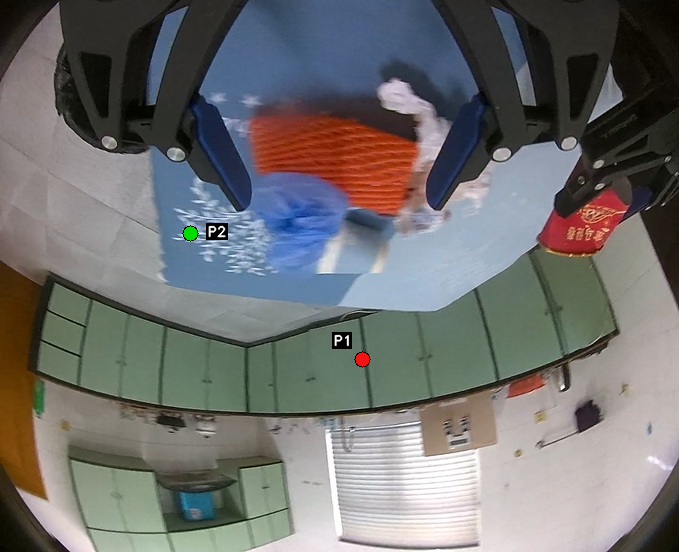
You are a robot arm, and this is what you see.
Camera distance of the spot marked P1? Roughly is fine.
~1.8 m.

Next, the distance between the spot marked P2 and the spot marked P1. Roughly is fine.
~1.7 m.

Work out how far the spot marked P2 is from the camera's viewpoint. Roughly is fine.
~0.3 m.

